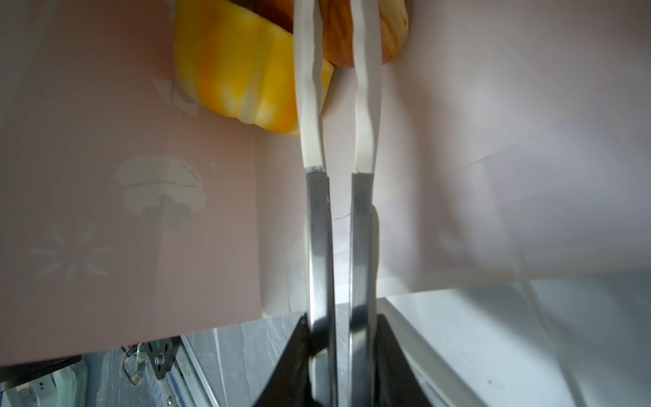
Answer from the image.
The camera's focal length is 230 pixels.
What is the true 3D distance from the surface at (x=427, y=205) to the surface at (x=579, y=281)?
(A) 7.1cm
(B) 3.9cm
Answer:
(A)
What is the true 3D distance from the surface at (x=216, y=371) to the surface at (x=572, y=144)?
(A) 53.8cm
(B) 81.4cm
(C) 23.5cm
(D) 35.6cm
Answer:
(D)
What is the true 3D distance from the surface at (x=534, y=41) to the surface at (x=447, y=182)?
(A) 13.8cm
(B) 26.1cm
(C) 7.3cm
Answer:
(C)
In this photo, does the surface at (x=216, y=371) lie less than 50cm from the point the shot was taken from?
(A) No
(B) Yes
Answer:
(B)
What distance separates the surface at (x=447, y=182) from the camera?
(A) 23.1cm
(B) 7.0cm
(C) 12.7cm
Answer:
(C)
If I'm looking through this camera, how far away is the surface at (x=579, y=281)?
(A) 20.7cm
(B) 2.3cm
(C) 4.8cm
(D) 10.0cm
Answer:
(D)
